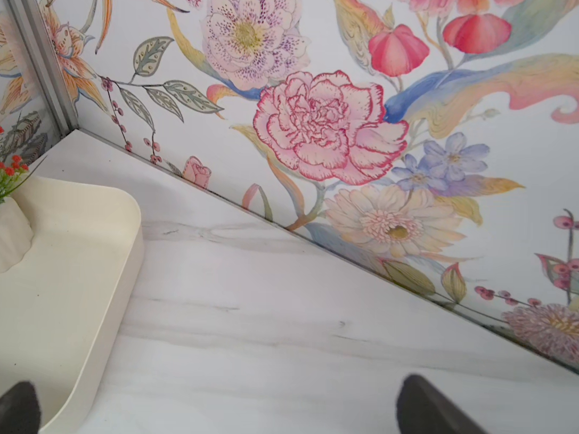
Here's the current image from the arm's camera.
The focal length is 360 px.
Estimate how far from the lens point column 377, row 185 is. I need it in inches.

16.0 inches

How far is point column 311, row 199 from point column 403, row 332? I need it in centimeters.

17.1 centimeters

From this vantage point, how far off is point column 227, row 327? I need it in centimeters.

40.0 centimeters

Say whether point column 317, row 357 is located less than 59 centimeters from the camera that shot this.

yes

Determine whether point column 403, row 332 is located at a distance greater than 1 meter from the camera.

no

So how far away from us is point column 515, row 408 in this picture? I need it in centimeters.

41.1 centimeters

